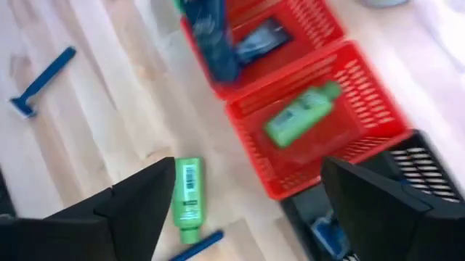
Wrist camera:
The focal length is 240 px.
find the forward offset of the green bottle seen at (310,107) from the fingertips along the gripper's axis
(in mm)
163
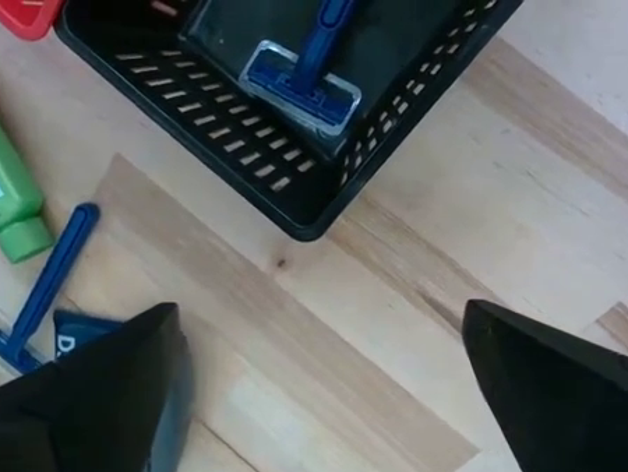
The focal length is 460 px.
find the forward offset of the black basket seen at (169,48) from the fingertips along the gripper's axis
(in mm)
98
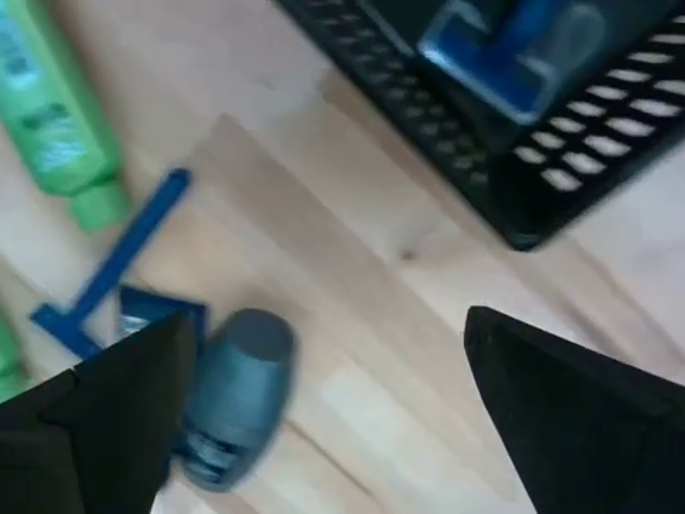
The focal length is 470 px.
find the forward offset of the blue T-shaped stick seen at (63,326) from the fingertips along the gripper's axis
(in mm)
101
